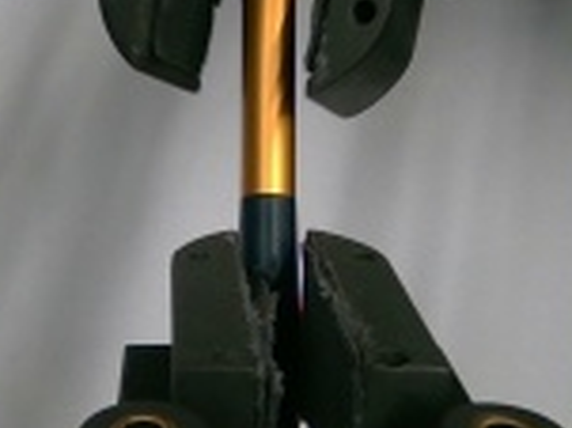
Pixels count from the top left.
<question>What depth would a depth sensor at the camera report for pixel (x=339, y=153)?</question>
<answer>10 in</answer>
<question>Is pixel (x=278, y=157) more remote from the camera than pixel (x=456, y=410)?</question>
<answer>Yep</answer>
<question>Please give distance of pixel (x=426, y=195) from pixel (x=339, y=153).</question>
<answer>1 in</answer>
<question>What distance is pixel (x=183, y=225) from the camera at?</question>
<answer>9 in</answer>
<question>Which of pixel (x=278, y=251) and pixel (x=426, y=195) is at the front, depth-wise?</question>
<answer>Pixel (x=278, y=251)</answer>
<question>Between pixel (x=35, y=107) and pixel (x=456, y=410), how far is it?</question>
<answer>8 in</answer>
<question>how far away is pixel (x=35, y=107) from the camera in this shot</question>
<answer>10 in</answer>
